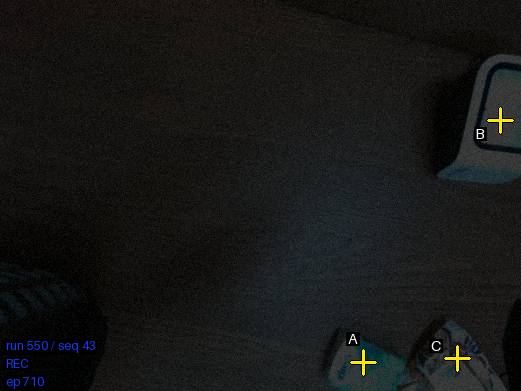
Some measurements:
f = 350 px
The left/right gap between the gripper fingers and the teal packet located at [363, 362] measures 0.08 m to the right.
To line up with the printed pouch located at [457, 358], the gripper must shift right.
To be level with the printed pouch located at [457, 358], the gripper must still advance 0.19 m.
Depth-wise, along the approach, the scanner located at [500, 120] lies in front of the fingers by 0.28 m.
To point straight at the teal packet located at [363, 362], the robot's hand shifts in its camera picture down.
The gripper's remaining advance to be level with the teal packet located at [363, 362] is 0.18 m.
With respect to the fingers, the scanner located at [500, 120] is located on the right.
